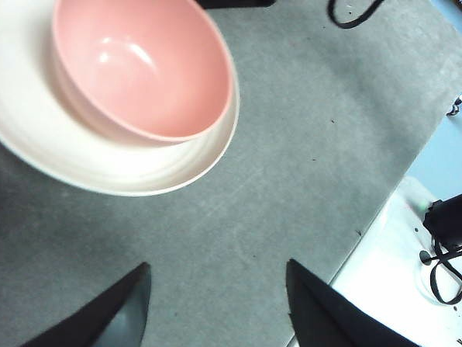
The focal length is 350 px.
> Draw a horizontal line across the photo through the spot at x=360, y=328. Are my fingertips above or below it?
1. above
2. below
1.
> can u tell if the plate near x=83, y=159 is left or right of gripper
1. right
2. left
2.
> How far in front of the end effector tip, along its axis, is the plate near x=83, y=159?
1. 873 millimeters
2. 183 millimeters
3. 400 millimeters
2.
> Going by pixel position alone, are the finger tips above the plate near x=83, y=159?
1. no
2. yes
1.
